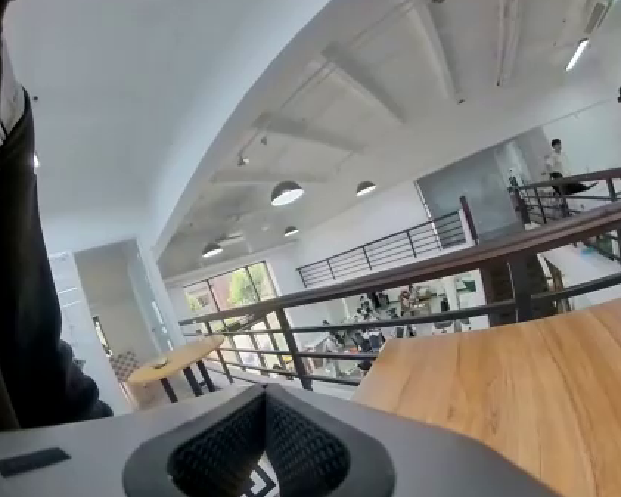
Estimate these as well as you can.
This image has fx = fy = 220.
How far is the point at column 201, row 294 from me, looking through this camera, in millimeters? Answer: ~5750 millimeters.
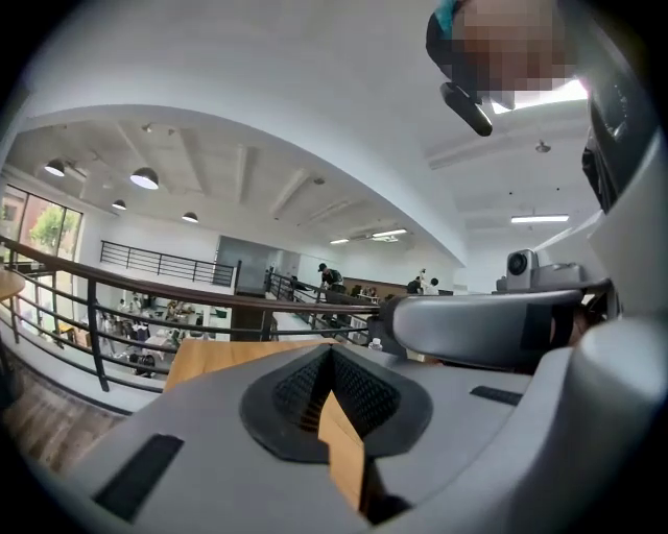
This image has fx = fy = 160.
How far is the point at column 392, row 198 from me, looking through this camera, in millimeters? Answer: ~1506 millimeters.
